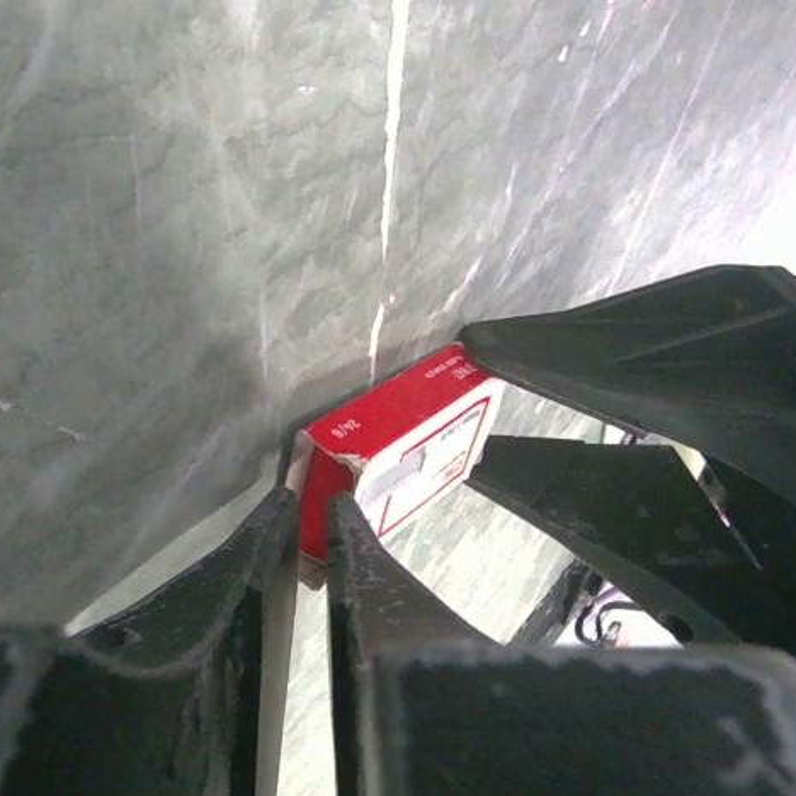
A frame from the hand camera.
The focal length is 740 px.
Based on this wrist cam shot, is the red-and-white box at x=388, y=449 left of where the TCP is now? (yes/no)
No

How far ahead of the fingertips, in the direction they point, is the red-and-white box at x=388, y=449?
Approximately 1.4cm

